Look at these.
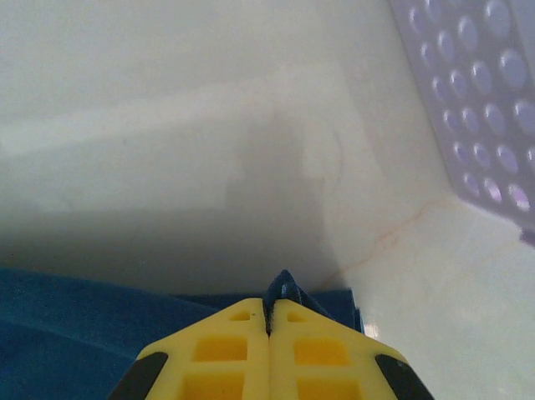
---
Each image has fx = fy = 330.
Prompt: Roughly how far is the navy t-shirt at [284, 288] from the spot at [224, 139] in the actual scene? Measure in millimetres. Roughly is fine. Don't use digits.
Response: eighty-seven millimetres

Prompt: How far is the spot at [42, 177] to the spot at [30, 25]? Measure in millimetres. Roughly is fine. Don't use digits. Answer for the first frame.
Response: seventy-four millimetres

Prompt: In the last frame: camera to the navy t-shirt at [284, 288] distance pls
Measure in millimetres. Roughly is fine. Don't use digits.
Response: one hundred seven millimetres

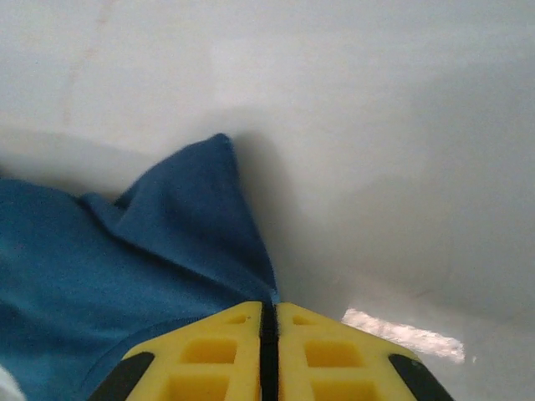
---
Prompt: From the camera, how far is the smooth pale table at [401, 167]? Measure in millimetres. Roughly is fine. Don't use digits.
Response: ninety-two millimetres

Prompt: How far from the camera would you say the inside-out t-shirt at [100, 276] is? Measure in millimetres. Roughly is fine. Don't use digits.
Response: one hundred thirty-nine millimetres

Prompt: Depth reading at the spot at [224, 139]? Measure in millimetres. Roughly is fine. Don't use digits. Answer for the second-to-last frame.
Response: one hundred sixty-five millimetres

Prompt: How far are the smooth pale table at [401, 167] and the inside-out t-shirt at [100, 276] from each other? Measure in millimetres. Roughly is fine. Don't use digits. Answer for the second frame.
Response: one hundred twenty-five millimetres

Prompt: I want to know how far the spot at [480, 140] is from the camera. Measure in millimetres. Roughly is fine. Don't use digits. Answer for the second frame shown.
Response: eighty-two millimetres

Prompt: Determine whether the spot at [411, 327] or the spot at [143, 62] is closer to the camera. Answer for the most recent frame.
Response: the spot at [411, 327]

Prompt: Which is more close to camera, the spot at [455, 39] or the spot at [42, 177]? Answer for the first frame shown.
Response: the spot at [455, 39]

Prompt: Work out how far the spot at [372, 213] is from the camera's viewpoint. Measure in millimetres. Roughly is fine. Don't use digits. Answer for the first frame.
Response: one hundred sixty-nine millimetres

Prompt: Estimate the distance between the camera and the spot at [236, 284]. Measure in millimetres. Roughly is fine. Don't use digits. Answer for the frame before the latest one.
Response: one hundred seventy-nine millimetres

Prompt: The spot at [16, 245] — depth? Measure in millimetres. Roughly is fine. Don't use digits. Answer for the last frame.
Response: one hundred fifty-eight millimetres

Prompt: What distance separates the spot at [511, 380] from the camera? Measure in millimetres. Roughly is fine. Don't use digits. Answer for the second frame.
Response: ninety millimetres

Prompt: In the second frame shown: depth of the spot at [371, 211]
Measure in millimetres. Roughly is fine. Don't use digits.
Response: ninety-nine millimetres

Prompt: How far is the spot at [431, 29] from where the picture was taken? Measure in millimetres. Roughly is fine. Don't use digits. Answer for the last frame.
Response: eighty-two millimetres

